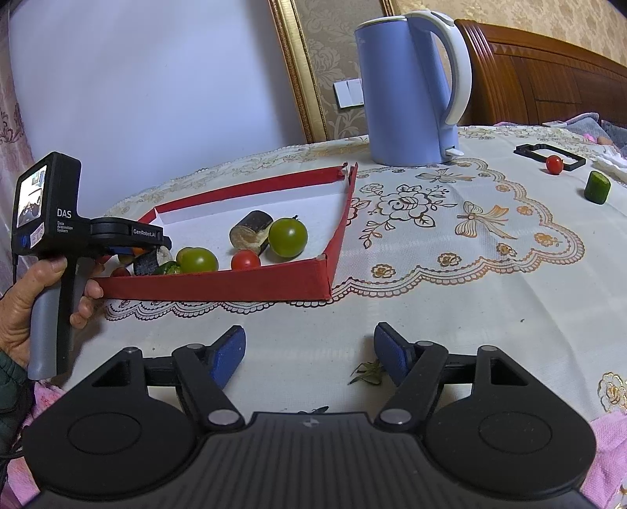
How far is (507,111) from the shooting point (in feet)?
2.49

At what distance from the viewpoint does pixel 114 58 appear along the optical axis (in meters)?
0.73

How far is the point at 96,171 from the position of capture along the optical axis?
37.14 inches

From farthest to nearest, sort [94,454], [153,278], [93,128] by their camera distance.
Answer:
[93,128]
[153,278]
[94,454]

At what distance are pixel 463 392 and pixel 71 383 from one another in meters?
0.28

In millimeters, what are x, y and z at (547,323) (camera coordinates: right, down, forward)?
(140, 37, 128)

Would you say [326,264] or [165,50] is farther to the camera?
[165,50]

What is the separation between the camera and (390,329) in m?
0.12

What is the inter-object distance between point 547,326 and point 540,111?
1138mm

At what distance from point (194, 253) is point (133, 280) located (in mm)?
68

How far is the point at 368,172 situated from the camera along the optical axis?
15.66 inches

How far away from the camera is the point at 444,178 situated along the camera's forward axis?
1.062 feet

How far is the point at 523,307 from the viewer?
0.477 feet

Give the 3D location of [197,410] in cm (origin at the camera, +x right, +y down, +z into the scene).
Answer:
(-2.6, 3.5, 5.8)

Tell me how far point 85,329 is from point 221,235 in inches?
7.58

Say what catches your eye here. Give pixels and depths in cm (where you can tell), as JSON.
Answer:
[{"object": "tabletop", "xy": [451, 282], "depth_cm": 18.2}, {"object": "carved dark wooden headboard", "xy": [549, 78]}]

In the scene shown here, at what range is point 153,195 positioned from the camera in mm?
653

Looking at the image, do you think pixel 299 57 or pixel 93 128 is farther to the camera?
pixel 93 128
